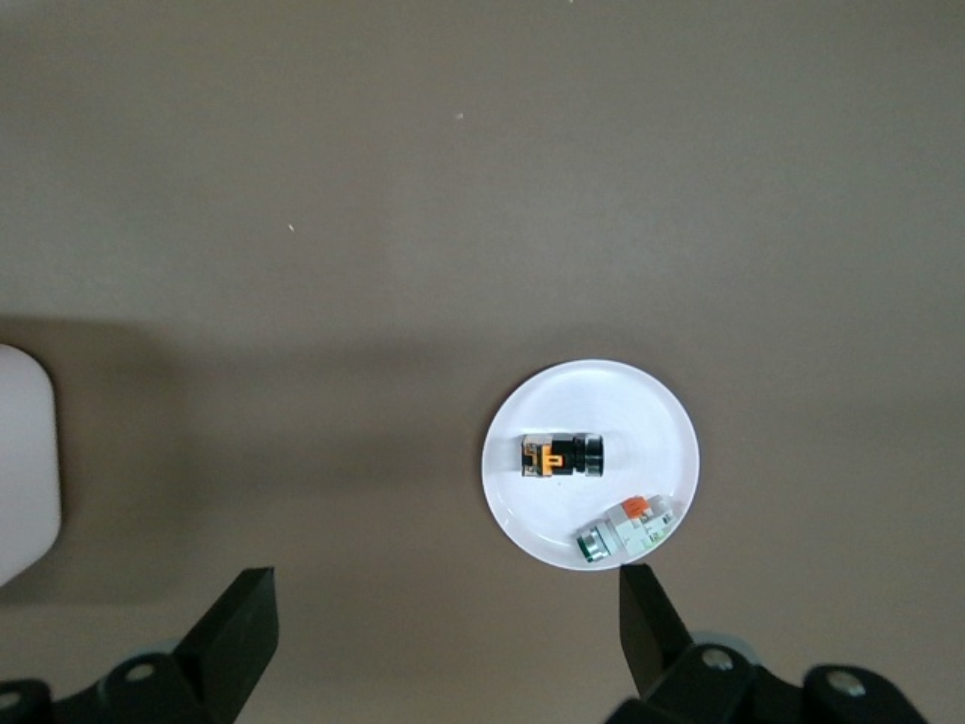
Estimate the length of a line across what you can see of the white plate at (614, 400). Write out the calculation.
Physical size: about 18.3 cm
Opposite edges: (483, 465), (698, 465)
Size in pixels = 698 - 483 = 215 px
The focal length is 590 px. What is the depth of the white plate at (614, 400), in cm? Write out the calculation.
Distance from the camera = focal length * physical size / size in pixels = 590 * 18.3 / 215 = 50.2 cm
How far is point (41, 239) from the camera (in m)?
0.489
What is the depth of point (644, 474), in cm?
50.4
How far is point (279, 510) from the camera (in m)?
0.516
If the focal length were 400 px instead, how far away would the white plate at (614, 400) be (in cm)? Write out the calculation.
Distance from the camera = focal length * physical size / size in pixels = 400 * 18.3 / 215 = 34.0 cm
